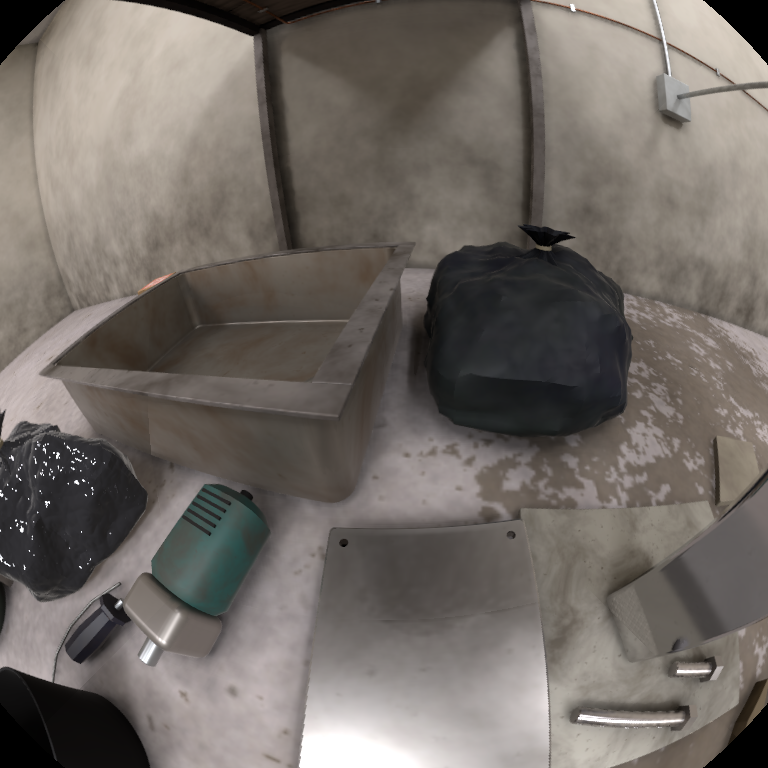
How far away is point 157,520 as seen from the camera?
0.263 metres

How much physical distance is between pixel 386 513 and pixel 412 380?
0.706 ft

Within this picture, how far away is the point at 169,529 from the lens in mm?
256

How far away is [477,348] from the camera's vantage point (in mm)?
290

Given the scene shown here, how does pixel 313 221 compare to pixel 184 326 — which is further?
pixel 313 221

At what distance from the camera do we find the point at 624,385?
0.859 feet

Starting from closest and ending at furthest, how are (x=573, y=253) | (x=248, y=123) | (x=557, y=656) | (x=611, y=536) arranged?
(x=557, y=656) < (x=611, y=536) < (x=573, y=253) < (x=248, y=123)

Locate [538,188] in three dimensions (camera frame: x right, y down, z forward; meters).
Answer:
(0.405, -0.513, 0.600)

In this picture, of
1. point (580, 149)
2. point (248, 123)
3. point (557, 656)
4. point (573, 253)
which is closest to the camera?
point (557, 656)

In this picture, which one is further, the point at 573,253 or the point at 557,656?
the point at 573,253

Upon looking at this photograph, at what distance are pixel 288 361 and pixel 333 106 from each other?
77.7cm

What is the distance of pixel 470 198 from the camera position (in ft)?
2.339

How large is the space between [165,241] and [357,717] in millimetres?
1578

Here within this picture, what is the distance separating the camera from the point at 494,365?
0.914 ft

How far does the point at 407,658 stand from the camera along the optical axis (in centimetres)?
14.2

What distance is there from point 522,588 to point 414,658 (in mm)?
92

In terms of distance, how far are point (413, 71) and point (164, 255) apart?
1.260m

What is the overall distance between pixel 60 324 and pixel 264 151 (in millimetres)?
2222

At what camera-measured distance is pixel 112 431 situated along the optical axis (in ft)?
1.119

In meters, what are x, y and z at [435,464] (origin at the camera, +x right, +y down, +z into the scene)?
(0.057, 0.089, 0.321)

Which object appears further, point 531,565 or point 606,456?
point 606,456

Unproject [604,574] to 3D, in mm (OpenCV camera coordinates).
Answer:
(201, 174, 183)

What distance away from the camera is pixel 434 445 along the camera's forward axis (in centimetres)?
34.3
